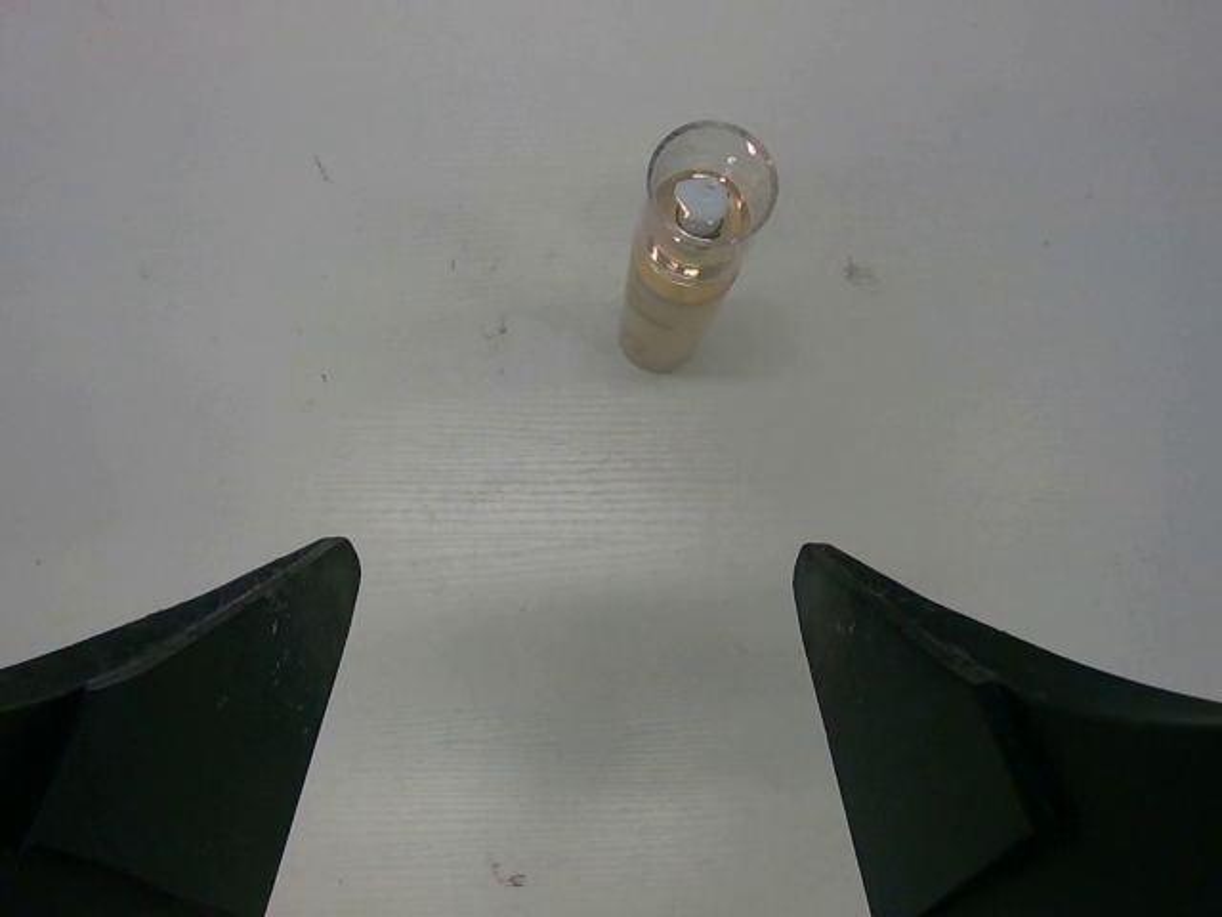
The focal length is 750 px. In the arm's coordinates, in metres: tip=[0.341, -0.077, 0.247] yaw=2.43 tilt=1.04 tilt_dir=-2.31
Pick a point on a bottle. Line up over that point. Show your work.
Bottle: at (711, 180)
Going straight down, the gripper lands at: (570, 575)
Error right in the picture ≈ 0.042 m
Error up in the picture ≈ 0.121 m
Picture right, in the arm's axes = (cos(yaw), sin(yaw)) = (cos(2.43), sin(2.43)) = (-0.757, 0.653)
Picture up, in the arm's axes = (-sin(yaw), cos(yaw)) = (-0.653, -0.757)
Move = error right × picture right + error up × picture up = 0.042 × (-0.757, 0.653) + 0.121 × (-0.653, -0.757) = (-0.111, -0.064) m
New position = tip + move = (0.341, -0.077) + (-0.111, -0.064) = (0.230, -0.141) m
Distance to move = √((-0.111)² + (-0.064)²) = 0.128 m
Lined up before the move (within 0.02 m)? 0.128 ≥ 0.02, so no
